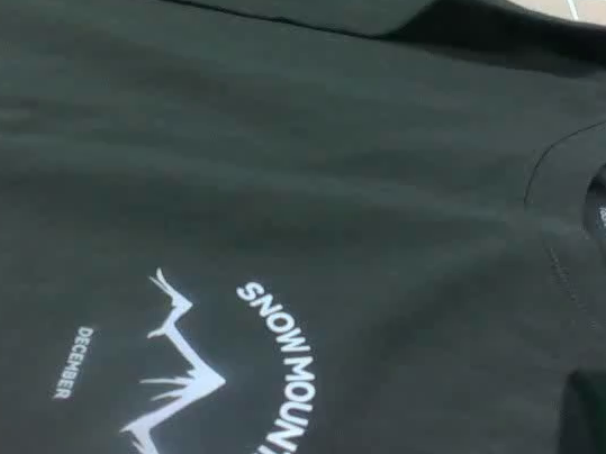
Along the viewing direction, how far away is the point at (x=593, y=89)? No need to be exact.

0.48 meters

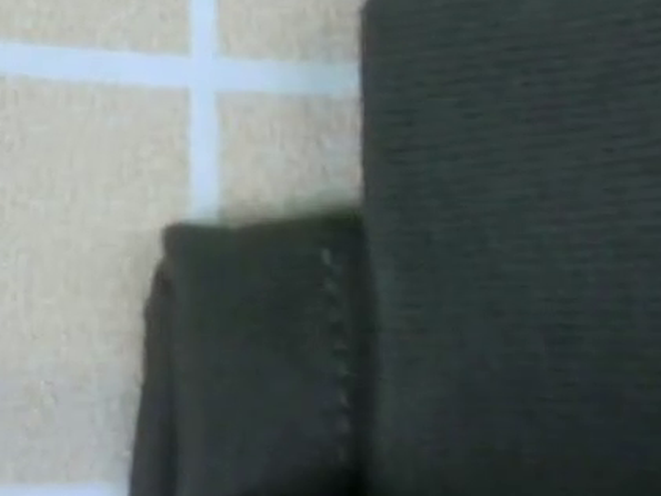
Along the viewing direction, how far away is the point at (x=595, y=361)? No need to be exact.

0.12 meters

